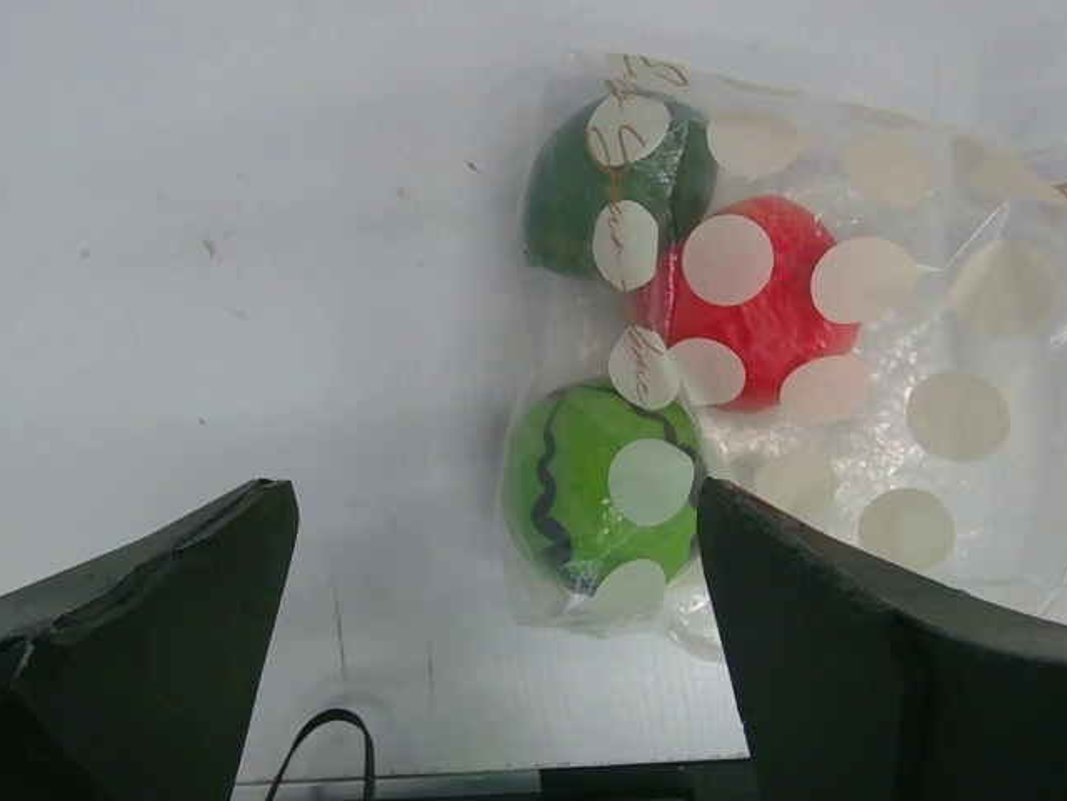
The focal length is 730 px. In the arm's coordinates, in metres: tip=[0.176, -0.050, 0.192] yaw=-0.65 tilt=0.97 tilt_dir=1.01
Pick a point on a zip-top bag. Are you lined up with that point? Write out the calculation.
Zip-top bag: pixel (1009, 317)
Where the gripper would land, going straight down: (530, 481)
Offset right in the picture ~ 0.157 m
Offset up in the picture ~ 0.053 m
Picture right, in the arm's axes = (cos(yaw), sin(yaw)) = (cos(-0.65), sin(-0.65)) = (0.796, -0.605)
Picture up, in the arm's axes = (-sin(yaw), cos(yaw)) = (0.605, 0.796)
Move = offset right * picture right + offset up * picture up = 0.157 * (0.796, -0.605) + 0.053 * (0.605, 0.796) = (0.157, -0.053) m
New position = tip + move = (0.176, -0.050) + (0.157, -0.053) = (0.333, -0.103) m
Distance to move = sqrt(0.157**2 + (-0.053)**2) = 0.166 m
Lined up (within 0.02 m)? 0.166 >= 0.02, so no
